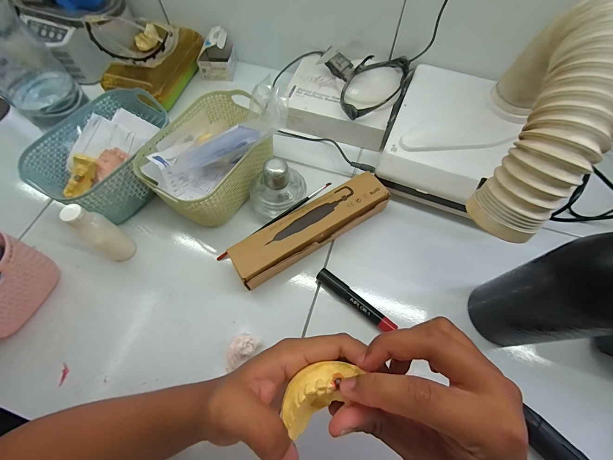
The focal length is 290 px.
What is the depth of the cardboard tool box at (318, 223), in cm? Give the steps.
Endpoints: (236, 271), (382, 183)
Actual size ≈ 22.1 cm
Apparent size = √((382 - 236)² + (271 - 183)²) = 170 px
Distance = focal length × actual size / apparent size = 290 × 22.1 / 170 = 37.7 cm
